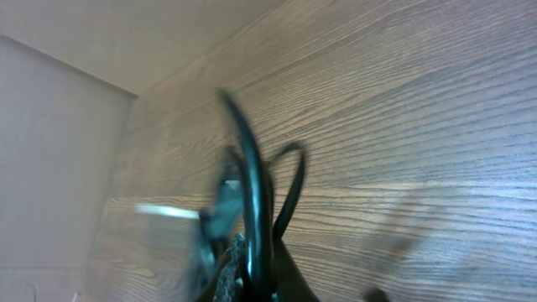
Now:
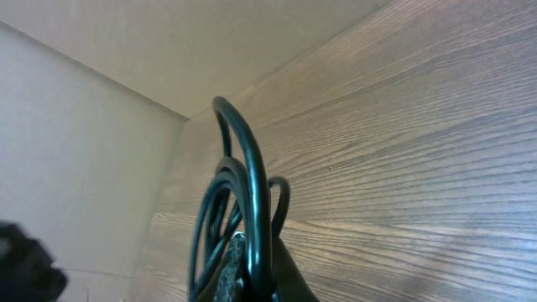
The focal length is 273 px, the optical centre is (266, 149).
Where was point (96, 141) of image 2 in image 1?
[28, 123]
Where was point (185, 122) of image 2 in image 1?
[133, 99]
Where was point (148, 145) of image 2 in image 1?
[92, 126]
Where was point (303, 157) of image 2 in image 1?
[259, 126]
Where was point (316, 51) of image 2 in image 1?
[269, 15]
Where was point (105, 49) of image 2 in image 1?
[24, 13]
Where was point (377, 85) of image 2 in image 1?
[332, 47]
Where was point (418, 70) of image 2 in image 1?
[371, 29]
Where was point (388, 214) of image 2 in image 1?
[346, 175]
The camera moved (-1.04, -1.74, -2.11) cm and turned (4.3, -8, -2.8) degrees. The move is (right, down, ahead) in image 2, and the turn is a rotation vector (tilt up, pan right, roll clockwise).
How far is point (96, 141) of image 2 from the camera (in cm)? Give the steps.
Match in image 1: (28, 123)
Lens distortion: small
Corrected for the turn = (28, 123) rotated by (-4.3, 8, 2.8) degrees = (90, 136)
Parallax in x = 90 − 96 = -6 px, too small to triangulate
Depth ≈ 94.5 cm
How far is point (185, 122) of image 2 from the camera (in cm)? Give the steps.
Match in image 1: (133, 99)
Lens distortion: small
Corrected for the turn = (133, 99) rotated by (-4.3, 8, 2.8) degrees = (180, 117)
Parallax in x = 180 − 185 = -5 px, too small to triangulate
Depth ≈ 113.0 cm
